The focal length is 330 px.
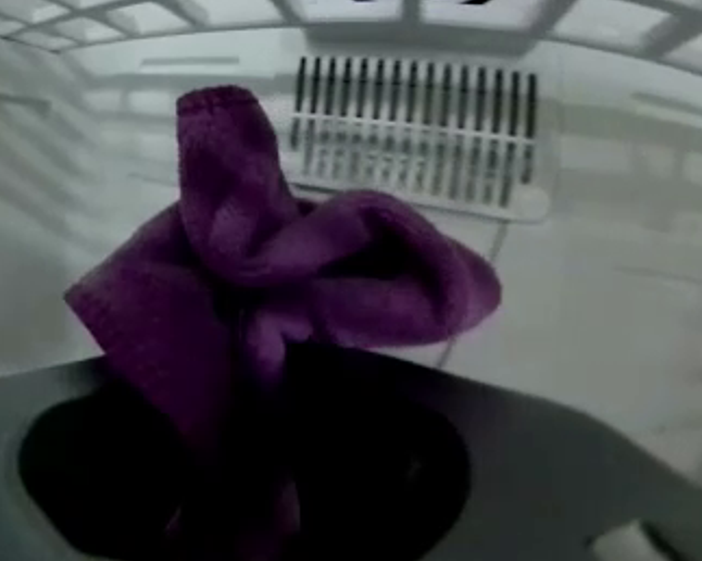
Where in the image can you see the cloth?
(272, 283)

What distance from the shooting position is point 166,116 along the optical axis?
116mm

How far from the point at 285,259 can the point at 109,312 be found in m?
0.044

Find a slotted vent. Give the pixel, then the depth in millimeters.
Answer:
[414, 133], 108 millimeters

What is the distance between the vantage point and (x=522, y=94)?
9.9 cm

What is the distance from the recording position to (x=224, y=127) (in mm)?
66

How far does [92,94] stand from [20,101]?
0.130 feet

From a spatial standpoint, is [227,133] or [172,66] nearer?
[227,133]

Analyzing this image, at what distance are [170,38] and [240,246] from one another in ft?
0.377

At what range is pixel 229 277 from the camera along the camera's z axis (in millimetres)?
80

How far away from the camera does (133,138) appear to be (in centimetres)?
12.1

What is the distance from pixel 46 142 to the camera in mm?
106

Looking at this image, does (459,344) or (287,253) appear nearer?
(287,253)

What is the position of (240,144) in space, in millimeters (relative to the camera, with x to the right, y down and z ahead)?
(-25, -32, 69)

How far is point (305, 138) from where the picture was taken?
0.372 ft

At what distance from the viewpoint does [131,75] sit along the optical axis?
110mm

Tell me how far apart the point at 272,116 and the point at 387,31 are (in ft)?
0.177

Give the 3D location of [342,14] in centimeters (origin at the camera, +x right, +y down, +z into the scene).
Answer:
(0.2, -7.3, 7.3)
